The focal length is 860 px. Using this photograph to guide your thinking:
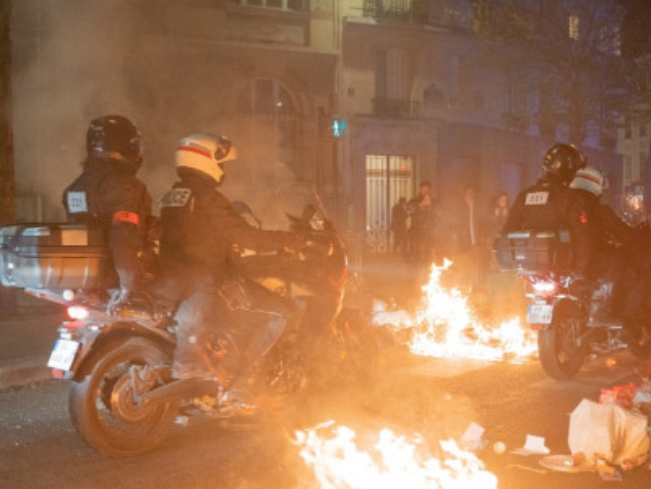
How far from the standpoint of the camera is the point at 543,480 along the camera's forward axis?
464 cm

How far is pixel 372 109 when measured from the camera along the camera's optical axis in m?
27.8

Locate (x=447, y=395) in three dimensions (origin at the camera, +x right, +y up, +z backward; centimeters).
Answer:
(99, -122, -689)

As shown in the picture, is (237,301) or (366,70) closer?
(237,301)

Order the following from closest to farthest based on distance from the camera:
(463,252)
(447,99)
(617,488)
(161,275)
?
(617,488) < (161,275) < (463,252) < (447,99)

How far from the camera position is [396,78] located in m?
28.7

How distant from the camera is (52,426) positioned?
6345 mm

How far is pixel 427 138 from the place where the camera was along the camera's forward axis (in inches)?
1118

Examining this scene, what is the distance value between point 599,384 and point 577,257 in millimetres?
1122

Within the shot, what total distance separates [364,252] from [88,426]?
21316 millimetres

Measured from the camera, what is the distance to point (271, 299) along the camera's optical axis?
5.80m

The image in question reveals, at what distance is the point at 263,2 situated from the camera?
24968mm

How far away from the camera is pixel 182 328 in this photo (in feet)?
17.7

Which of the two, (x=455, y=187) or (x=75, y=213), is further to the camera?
(x=455, y=187)

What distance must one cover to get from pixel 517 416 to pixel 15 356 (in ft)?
17.3

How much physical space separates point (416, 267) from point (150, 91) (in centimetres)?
930

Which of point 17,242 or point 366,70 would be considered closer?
point 17,242

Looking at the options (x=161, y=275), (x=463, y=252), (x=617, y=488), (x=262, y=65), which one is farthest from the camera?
(x=262, y=65)

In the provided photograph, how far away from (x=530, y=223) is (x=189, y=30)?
58.0 ft

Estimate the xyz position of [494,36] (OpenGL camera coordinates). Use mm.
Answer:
(5707, 7012, -28929)

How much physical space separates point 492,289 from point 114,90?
1256 centimetres

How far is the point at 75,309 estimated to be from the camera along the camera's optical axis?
5249mm

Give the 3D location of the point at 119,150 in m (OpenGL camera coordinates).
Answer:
(-1.28, 0.59, -5.48)
